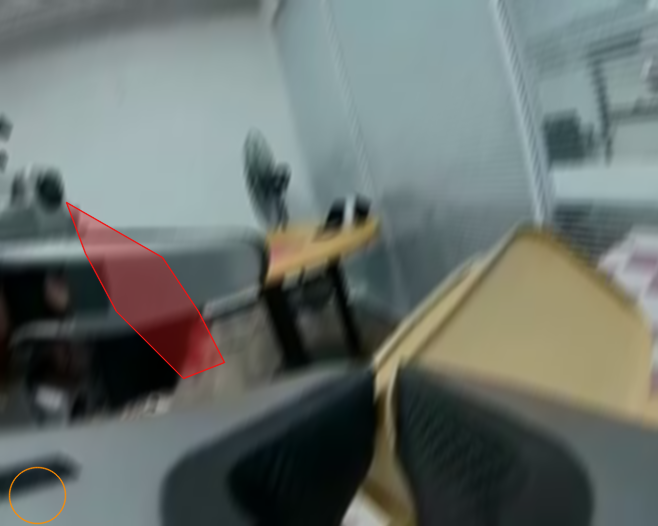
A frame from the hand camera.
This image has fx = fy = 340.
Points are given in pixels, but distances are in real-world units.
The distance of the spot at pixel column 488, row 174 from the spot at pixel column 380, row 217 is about 0.89 metres.
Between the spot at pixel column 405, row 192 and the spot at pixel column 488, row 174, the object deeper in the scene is the spot at pixel column 405, row 192.
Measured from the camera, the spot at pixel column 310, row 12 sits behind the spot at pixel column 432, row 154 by 0.50 metres.
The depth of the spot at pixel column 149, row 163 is 2.65 metres.
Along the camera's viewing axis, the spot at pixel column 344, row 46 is 1.56 metres out.
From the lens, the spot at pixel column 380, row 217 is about 1.88 metres away.
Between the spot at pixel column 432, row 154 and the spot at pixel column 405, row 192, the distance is 0.31 metres.
